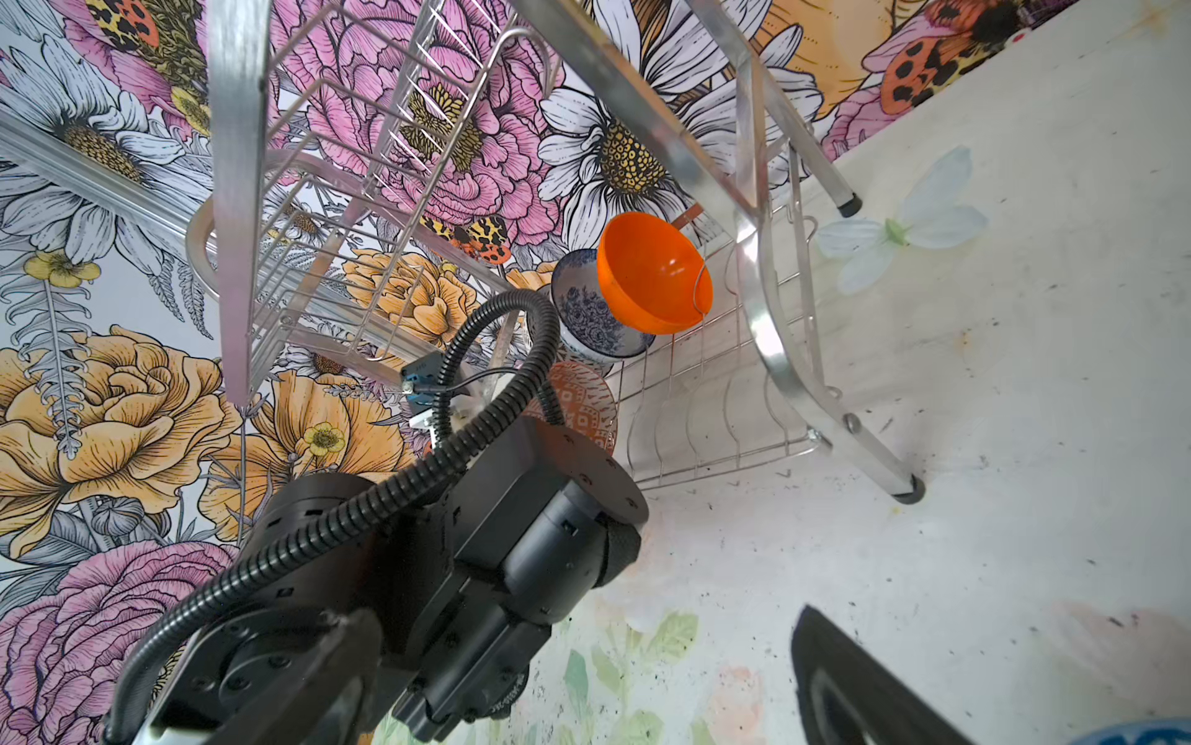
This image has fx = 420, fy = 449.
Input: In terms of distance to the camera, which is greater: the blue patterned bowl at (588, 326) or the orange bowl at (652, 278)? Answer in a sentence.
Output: In terms of distance to the camera, between the blue patterned bowl at (588, 326) and the orange bowl at (652, 278) the larger belongs to the blue patterned bowl.
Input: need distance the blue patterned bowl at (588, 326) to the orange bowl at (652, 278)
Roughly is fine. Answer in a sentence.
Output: As the crow flies, the blue patterned bowl at (588, 326) to the orange bowl at (652, 278) is 9 centimeters.
